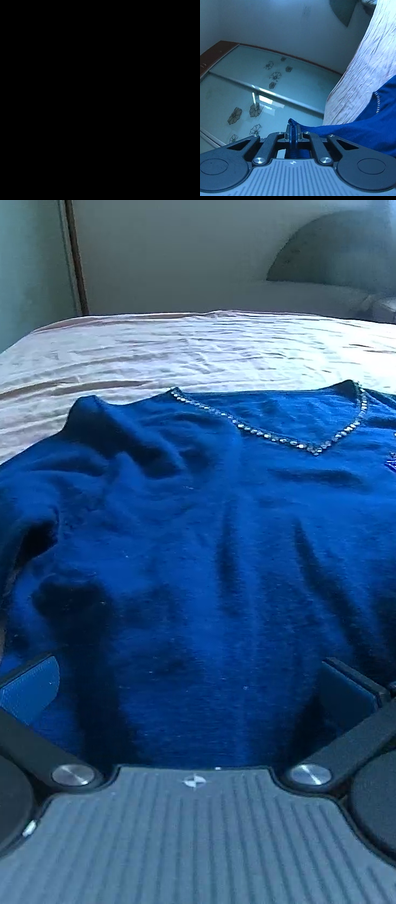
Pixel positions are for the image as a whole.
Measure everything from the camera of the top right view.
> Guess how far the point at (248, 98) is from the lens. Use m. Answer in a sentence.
In this image, the depth of the point at (248, 98) is roughly 1.155m.
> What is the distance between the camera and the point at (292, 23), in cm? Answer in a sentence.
The depth of the point at (292, 23) is 130.0cm.
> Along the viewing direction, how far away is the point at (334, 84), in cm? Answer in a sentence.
The camera is separated from the point at (334, 84) by 153.7cm.
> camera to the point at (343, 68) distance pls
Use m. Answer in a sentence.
The point at (343, 68) is at a depth of 1.615m.
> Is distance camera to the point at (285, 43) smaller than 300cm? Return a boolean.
True
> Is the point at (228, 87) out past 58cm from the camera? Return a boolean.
True
